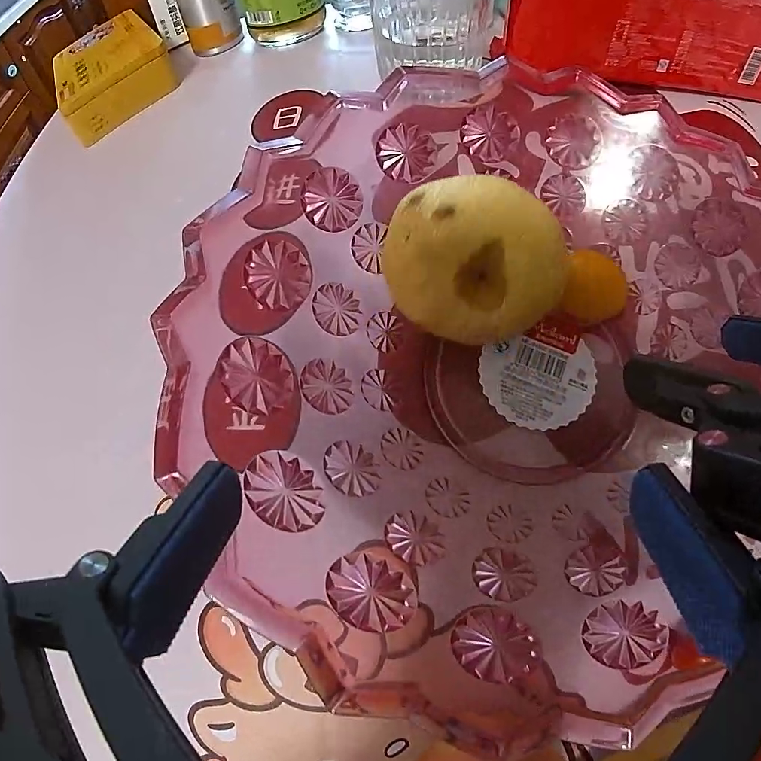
Q1. If the robot picked up the yellow pear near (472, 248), which horizontal direction would it need to carry it to reach the small orange near (593, 296)?
A1. right

Q2. Find the yellow box near (117, 68) in the image. Is the yellow pear to the right or left of it?
A2. right

Q3. Using the yellow pear as the baseline, is the yellow box near (117, 68) closer to the camera or farther from it?
A3. farther

Q4. Is the 20 centimetres opening of the gripper too small for the yellow pear? (Y/N)
A4. N

Q5. Regarding the picture, is the yellow pear down or up from the yellow box near (117, 68)?
A5. down

Q6. In the image, does the small orange near (593, 296) appear up or down from the yellow box near (117, 68)?
A6. down

